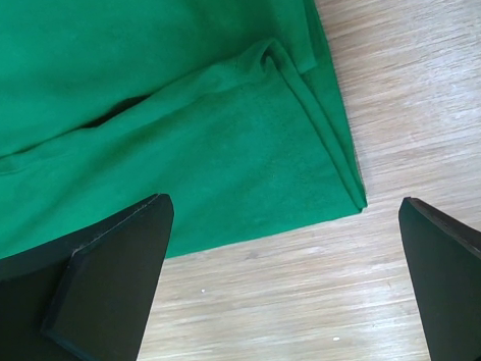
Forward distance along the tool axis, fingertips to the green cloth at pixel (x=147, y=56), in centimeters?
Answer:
9.5
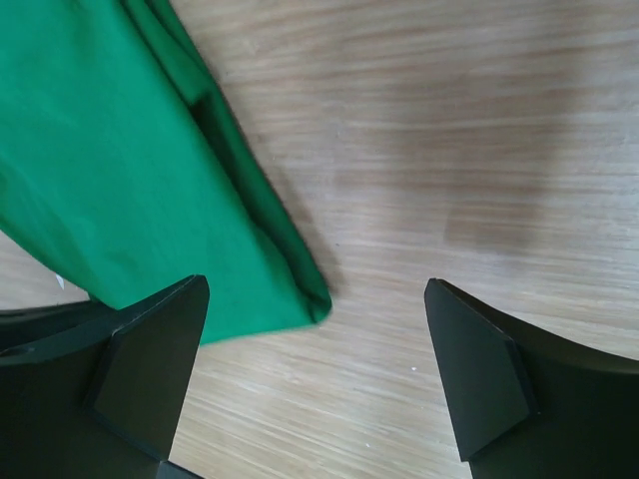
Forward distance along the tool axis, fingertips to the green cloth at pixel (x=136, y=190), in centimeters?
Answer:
8.2
